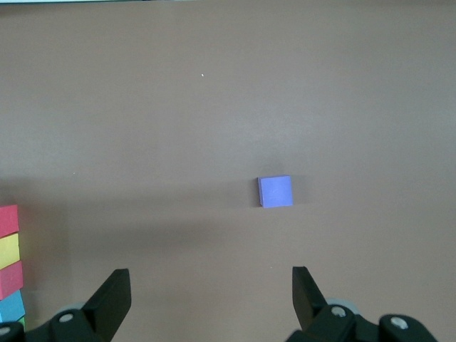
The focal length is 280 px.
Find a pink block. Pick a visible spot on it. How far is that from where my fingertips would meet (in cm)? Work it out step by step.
Where the fingertips would meet: pixel (211, 272), depth ≈ 16.4 cm
Pink block: pixel (8, 213), depth ≈ 58.8 cm
Ahead = object depth − fingertip depth = 58.8 − 16.4 = 42.4 cm
Right of the fingertips ≈ -46.5 cm
Down from the fingertips ≈ 2.9 cm
Straight-line distance = √(ahead² + right² + down²) = √(42.4² + (-46.5)² + 2.9²) = 63.0 cm
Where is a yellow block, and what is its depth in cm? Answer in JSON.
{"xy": [10, 242], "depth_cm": 59.0}
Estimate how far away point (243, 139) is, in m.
0.608
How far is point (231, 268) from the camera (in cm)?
62.0
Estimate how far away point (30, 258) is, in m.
0.615
